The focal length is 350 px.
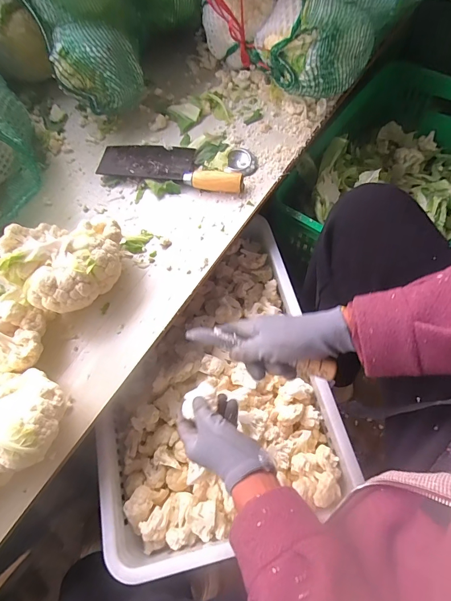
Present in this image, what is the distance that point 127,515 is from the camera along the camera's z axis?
50.3 cm

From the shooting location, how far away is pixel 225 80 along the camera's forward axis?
724mm

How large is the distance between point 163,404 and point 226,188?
37.6 cm

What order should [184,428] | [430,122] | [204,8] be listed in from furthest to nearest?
[430,122]
[204,8]
[184,428]

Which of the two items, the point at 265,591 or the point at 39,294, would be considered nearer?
the point at 265,591

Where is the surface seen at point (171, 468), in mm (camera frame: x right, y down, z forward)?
(-83, 260, 540)

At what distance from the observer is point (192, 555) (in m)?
0.455

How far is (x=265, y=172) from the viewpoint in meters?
0.624

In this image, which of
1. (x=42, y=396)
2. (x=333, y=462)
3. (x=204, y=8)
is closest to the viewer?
(x=42, y=396)

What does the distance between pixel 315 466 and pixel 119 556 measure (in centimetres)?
29.0

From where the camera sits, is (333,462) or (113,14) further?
(113,14)

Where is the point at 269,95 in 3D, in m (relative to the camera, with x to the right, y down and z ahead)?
(0.087, -0.407, 0.693)

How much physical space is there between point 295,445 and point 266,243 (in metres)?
0.359

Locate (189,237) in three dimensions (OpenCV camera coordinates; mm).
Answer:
(-59, -105, 575)

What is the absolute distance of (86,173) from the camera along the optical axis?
65.4cm

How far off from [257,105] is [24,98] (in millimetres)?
494

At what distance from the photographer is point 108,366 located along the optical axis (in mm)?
488

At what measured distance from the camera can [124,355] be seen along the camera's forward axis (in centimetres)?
49.2

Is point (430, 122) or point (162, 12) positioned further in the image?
point (430, 122)

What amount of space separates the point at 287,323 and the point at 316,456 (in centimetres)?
24.6

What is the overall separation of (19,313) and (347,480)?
0.510 m

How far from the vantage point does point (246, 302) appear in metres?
0.656

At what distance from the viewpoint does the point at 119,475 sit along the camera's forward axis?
0.538 m
